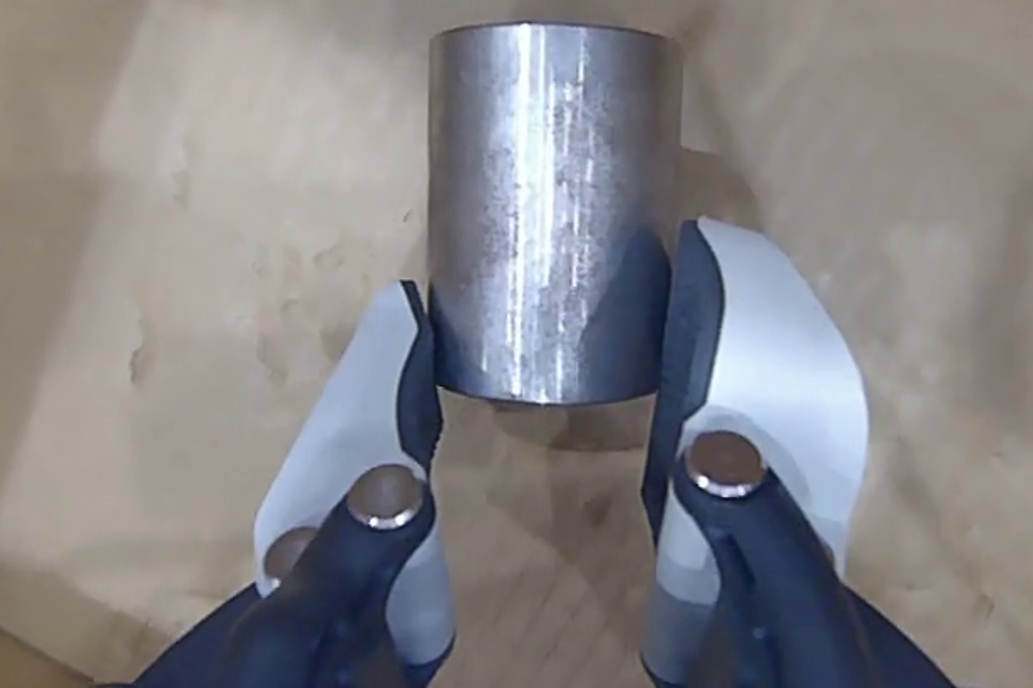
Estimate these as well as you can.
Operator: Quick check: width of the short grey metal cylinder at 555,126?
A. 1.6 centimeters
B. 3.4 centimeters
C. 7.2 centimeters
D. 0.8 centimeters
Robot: B
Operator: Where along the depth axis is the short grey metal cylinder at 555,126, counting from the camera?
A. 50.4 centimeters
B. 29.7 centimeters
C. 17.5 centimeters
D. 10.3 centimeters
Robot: D
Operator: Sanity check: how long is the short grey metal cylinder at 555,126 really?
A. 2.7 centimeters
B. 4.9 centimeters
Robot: B
